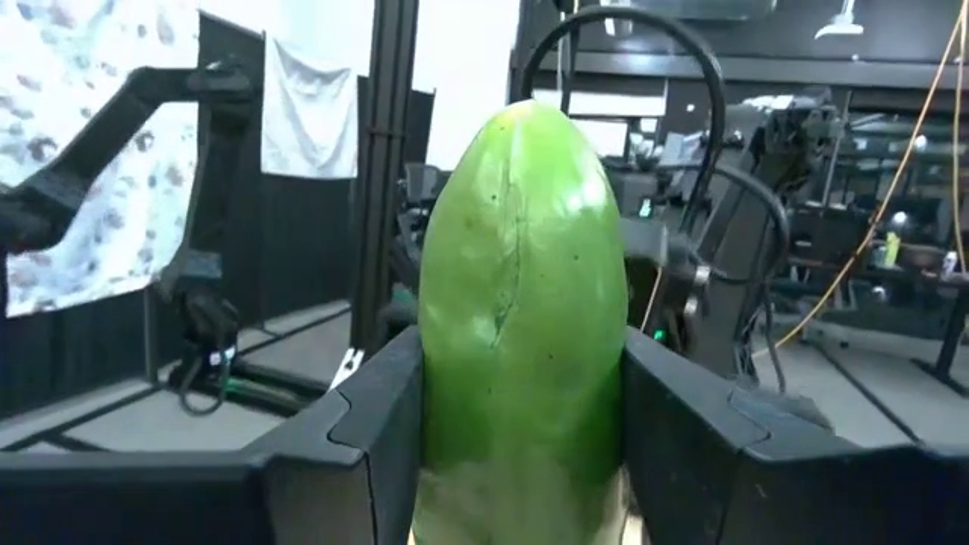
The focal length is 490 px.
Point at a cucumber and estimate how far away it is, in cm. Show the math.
Location: (523, 302)
Edge pixels: (418, 322), (624, 325)
Apparent span = sqrt((624 - 418)^2 + (325 - 322)^2) = 206 px
Actual span ≈ 3.9 cm
Depth = focal length * actual span / apparent span = 490 * 3.9 / 206 = 9.3 cm
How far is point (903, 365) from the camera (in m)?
3.71
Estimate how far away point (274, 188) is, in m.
3.10
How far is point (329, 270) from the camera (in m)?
3.67
